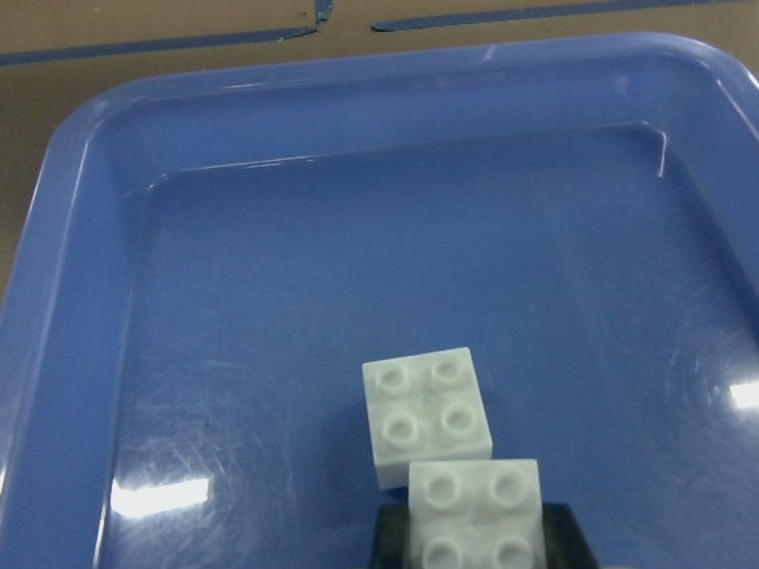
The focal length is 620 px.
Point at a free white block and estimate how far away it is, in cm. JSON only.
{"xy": [424, 403], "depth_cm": 17.3}
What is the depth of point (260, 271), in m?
0.226
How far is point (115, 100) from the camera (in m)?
0.234
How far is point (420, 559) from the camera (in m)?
0.143
